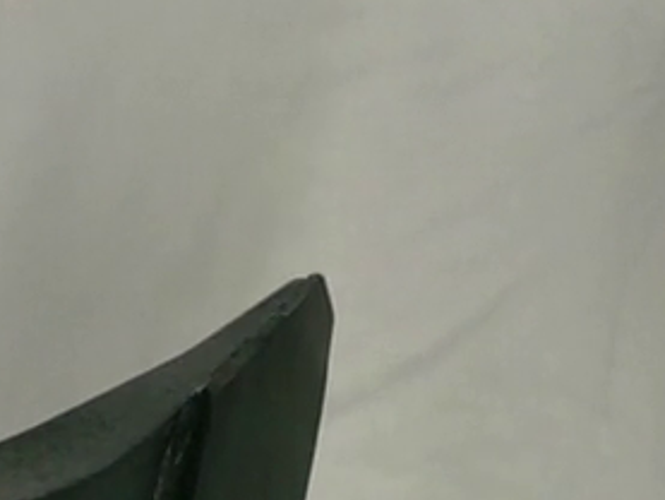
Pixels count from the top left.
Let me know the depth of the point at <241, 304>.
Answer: approximately 0.447 meters
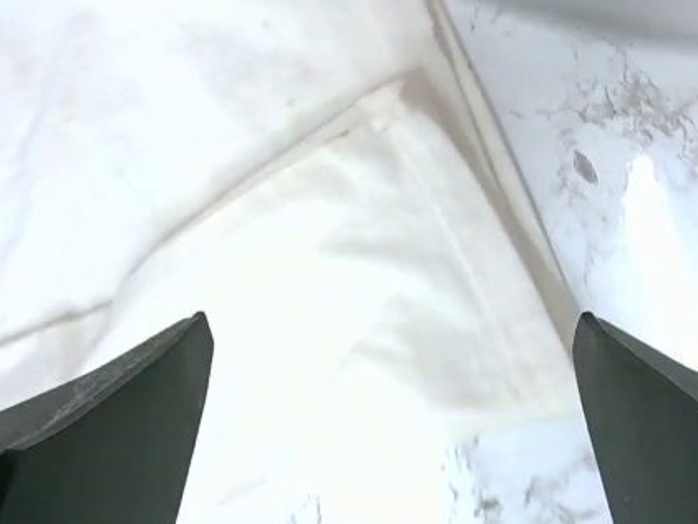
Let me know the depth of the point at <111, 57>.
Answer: approximately 0.272 meters
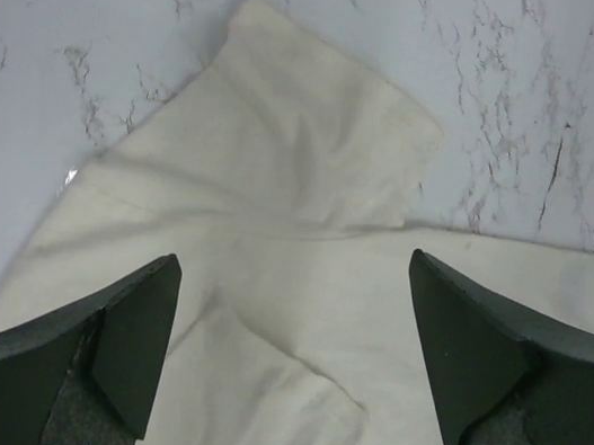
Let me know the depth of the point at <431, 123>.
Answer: approximately 0.343 meters
